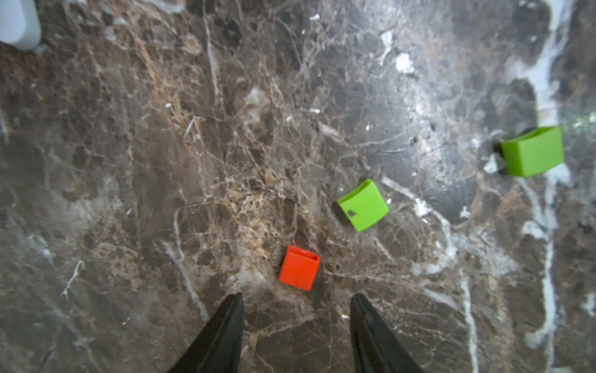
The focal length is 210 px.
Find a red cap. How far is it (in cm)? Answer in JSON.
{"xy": [298, 268], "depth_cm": 10.6}
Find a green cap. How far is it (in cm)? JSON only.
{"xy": [363, 205], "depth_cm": 9.7}
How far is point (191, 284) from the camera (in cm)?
11.4
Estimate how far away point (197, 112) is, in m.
0.100
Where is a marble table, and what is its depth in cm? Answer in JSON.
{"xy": [129, 161], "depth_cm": 10.4}
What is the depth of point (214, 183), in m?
0.105
